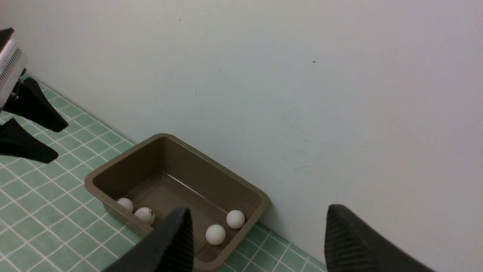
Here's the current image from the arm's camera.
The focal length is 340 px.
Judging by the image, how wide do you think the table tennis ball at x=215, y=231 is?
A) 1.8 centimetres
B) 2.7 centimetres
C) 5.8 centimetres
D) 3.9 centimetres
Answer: D
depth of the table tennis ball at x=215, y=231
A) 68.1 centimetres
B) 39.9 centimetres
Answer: A
